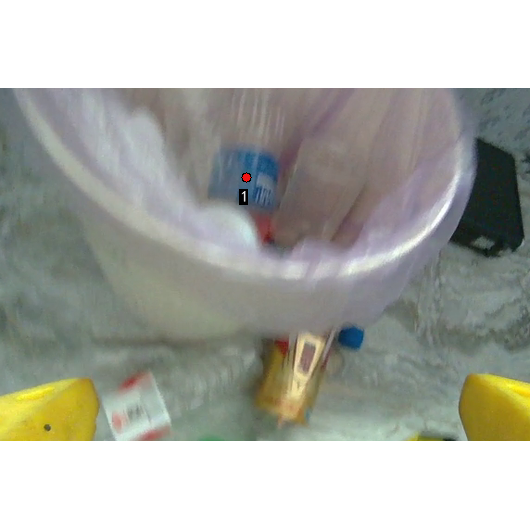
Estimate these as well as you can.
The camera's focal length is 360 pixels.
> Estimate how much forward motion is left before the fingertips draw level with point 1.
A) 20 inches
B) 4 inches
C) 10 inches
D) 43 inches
C) 10 inches
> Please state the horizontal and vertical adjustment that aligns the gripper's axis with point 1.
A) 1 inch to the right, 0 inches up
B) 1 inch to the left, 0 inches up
B) 1 inch to the left, 0 inches up
